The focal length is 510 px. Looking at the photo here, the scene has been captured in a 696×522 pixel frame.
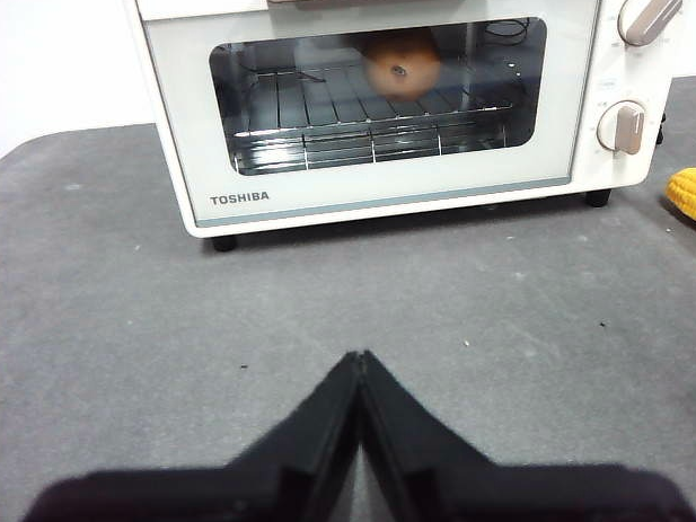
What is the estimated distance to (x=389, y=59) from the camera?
1.102ft

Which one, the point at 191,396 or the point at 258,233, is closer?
the point at 191,396

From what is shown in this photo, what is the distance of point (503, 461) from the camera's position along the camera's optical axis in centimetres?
23.8

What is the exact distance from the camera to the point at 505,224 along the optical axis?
420 mm

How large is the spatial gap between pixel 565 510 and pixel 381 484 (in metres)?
0.05

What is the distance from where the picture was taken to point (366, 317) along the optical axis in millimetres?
333

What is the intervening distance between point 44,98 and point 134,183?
0.29 m

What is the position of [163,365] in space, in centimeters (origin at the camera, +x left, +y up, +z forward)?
(11.0, -6.3, 30.9)

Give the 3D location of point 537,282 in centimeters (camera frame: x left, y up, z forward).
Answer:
(-13.1, -1.5, 35.2)

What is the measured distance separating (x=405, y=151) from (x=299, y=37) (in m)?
0.11

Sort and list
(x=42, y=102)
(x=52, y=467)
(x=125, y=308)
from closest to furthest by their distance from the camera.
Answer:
1. (x=52, y=467)
2. (x=125, y=308)
3. (x=42, y=102)

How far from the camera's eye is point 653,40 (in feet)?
1.10

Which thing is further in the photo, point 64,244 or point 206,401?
point 64,244

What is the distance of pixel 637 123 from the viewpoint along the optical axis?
1.187 feet

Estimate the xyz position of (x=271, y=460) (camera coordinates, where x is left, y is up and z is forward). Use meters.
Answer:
(0.012, -0.031, 0.080)

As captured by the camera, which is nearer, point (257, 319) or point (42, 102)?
point (257, 319)

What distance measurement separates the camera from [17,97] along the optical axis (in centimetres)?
70.8

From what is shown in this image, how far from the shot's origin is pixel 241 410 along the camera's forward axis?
275 millimetres

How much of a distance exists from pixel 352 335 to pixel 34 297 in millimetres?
241

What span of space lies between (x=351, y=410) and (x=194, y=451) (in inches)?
7.16

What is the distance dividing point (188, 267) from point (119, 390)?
12.6 cm

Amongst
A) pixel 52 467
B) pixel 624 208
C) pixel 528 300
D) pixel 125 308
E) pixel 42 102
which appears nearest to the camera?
pixel 52 467

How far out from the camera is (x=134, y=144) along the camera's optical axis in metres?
0.66
